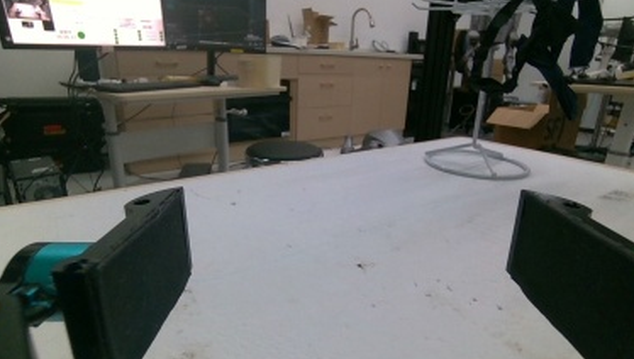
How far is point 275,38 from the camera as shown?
296.5 centimetres

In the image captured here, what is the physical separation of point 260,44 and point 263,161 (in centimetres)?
86.5

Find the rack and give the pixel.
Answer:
(478, 154)

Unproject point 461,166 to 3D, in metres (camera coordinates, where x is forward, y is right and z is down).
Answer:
(0.511, 0.200, -0.017)

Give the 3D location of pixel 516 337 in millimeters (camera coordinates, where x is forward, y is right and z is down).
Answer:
(193, 105, 84)

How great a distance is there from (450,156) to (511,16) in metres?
0.20

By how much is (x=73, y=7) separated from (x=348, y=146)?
74.74 inches

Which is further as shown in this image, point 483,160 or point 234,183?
point 483,160

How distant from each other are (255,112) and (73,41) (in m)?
1.61

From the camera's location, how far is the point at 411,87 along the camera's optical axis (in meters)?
3.59

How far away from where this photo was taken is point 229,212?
0.34m

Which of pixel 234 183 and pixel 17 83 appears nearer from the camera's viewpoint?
pixel 234 183

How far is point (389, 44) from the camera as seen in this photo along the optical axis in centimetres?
364.3

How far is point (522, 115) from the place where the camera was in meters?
2.09

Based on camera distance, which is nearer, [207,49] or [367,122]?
[207,49]

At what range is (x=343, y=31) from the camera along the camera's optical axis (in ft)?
11.04

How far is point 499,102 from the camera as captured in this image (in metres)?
3.44

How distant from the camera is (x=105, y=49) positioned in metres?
1.50
